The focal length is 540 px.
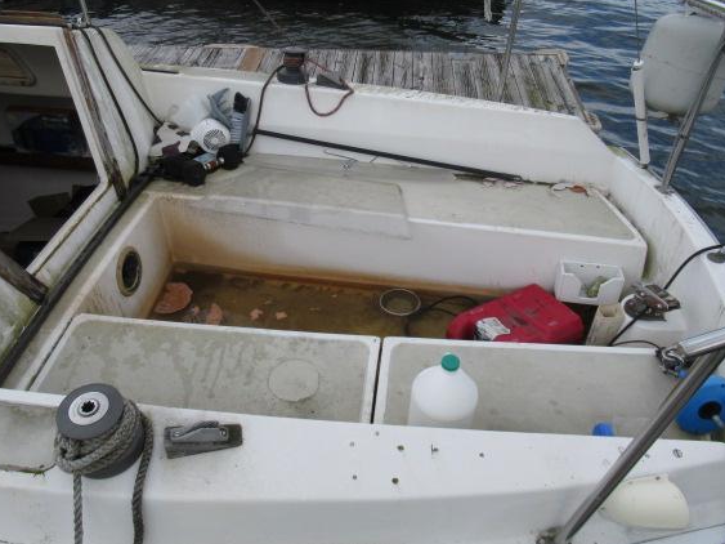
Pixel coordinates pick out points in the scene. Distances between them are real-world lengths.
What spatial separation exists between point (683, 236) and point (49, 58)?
3.48m

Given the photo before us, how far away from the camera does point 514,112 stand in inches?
124

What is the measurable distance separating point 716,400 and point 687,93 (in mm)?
1368

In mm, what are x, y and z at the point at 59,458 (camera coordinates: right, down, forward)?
(-742, 456, 1330)

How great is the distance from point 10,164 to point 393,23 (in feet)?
28.6

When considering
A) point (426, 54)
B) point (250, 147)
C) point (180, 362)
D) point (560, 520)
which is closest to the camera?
point (560, 520)

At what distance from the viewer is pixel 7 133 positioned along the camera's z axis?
11.2 ft

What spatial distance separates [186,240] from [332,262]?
2.79 ft

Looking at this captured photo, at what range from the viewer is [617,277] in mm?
2737

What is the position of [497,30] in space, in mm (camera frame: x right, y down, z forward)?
(2579, -4609, 10294)

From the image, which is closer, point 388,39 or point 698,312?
point 698,312

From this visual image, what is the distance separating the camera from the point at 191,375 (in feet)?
6.79

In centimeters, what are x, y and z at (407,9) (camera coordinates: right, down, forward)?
(93, -539, 1108)

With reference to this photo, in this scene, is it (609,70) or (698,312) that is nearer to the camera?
(698,312)

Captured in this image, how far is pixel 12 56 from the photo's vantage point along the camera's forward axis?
2.93 metres

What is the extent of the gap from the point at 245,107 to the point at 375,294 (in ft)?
4.49

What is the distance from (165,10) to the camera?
11.1m

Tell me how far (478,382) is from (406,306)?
1035 millimetres

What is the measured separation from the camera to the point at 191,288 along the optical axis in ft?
10.1

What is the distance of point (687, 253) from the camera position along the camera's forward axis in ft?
8.25

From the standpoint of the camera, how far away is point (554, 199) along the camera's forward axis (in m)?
3.12

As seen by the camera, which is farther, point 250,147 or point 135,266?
point 250,147

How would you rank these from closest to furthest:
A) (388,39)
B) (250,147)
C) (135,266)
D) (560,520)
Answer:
(560,520), (135,266), (250,147), (388,39)
